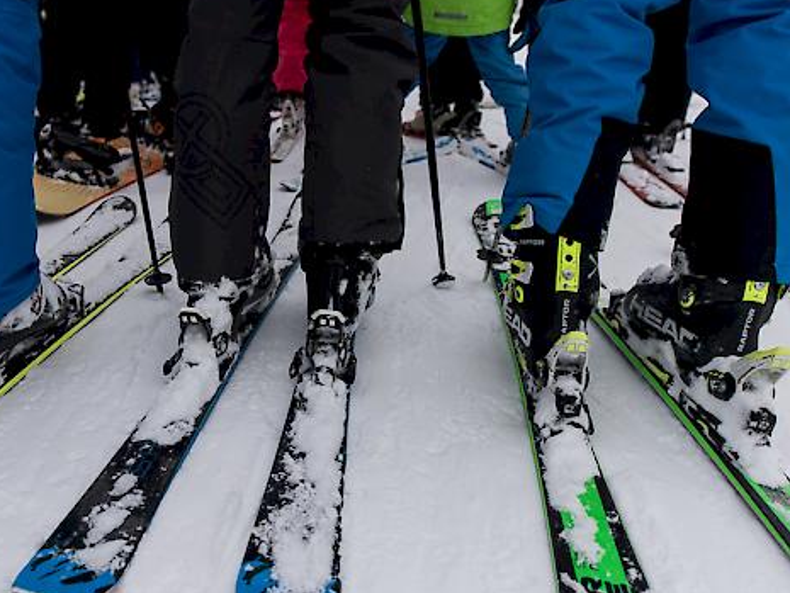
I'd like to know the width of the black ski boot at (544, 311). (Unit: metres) Approximately 0.135 m
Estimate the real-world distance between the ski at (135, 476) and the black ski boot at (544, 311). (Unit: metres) Approximately 0.614 m
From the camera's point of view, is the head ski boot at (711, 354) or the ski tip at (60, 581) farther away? The head ski boot
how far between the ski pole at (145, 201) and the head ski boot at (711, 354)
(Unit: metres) Approximately 0.989 m
